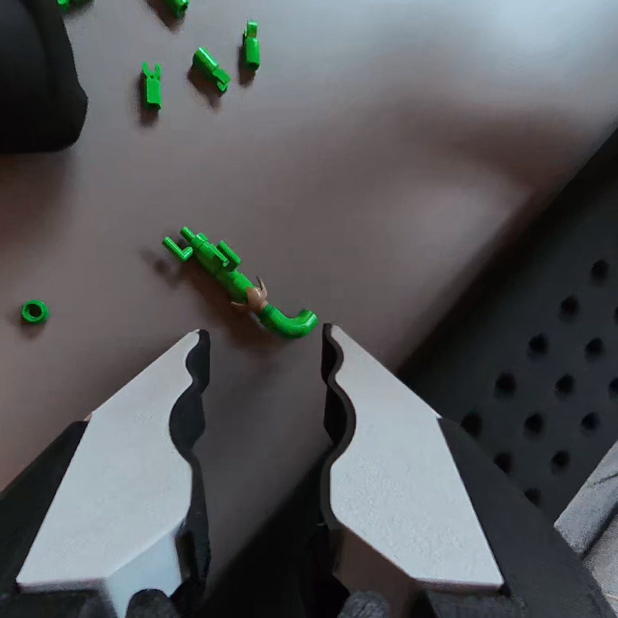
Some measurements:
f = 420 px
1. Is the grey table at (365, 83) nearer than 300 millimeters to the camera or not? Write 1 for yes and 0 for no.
1
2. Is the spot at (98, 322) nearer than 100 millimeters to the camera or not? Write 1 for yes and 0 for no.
0
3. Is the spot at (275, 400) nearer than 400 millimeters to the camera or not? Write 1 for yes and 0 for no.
1
